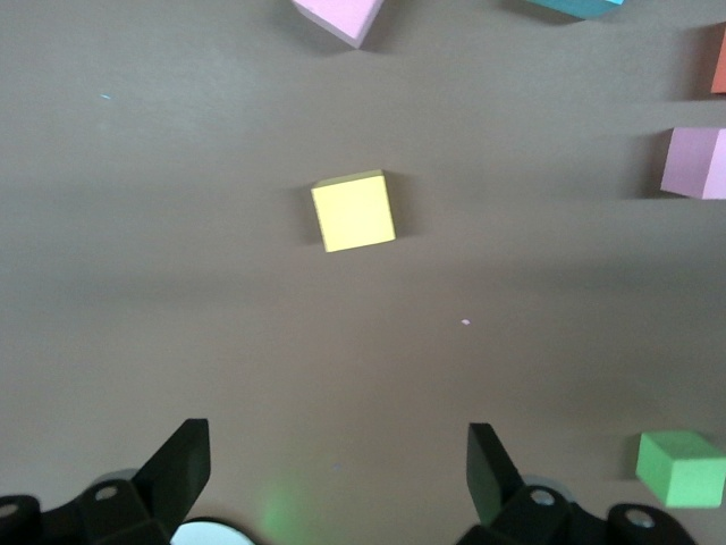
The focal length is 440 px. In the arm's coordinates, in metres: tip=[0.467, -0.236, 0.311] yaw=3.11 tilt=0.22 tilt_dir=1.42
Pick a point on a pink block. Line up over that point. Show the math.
Pink block: at (694, 173)
Spot straight below the gripper: (364, 244)
Offset right in the image ≈ 0.303 m
Offset up in the image ≈ 0.074 m
Image right, in the arm's axes = (cos(yaw), sin(yaw)) = (cos(3.11), sin(3.11)) = (-1.000, 0.032)
Image up, in the arm's axes = (-sin(yaw), cos(yaw)) = (-0.032, -1.000)
Move = offset right · image right + offset up · image up = 0.303 · (-1.000, 0.032) + 0.074 · (-0.032, -1.000) = (-0.305, -0.064) m
New position = tip + move = (0.467, -0.236) + (-0.305, -0.064) = (0.162, -0.300) m
Length of the move = √((-0.305)² + (-0.064)²) = 0.312 m
Lined up already (within 0.02 m)? 0.312 ≥ 0.02, so no
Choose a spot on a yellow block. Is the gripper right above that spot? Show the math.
Yellow block: at (352, 203)
Spot straight below the gripper: (364, 244)
Offset right in the image ≈ -0.008 m
Offset up in the image ≈ 0.053 m
Image right, in the arm's axes = (cos(yaw), sin(yaw)) = (cos(3.11), sin(3.11)) = (-1.000, 0.032)
Image up, in the arm's axes = (-sin(yaw), cos(yaw)) = (-0.032, -1.000)
Move = offset right · image right + offset up · image up = -0.008 · (-1.000, 0.032) + 0.053 · (-0.032, -1.000) = (0.006, -0.053) m
New position = tip + move = (0.467, -0.236) + (0.006, -0.053) = (0.473, -0.289) m
Length of the move = √(0.006² + (-0.053)²) = 0.053 m
Lined up (within 0.02 m)? 0.053 ≥ 0.02, so no
